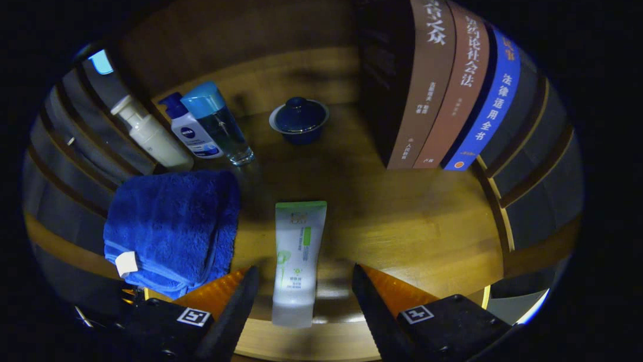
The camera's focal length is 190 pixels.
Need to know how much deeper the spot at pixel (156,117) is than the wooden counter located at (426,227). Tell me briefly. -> Depth difference is 6.8 cm.
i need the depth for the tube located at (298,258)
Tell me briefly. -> Estimated at 17.4 cm.
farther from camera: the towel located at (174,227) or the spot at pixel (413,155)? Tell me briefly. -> I'd go with the spot at pixel (413,155).
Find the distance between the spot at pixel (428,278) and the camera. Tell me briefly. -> 15.5 cm.
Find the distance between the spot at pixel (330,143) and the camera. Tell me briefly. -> Maybe 26.5 cm.
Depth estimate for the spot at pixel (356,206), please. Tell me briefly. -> Its depth is about 21.0 cm.
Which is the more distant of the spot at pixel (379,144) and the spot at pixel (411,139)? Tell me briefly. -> That would be the spot at pixel (379,144).
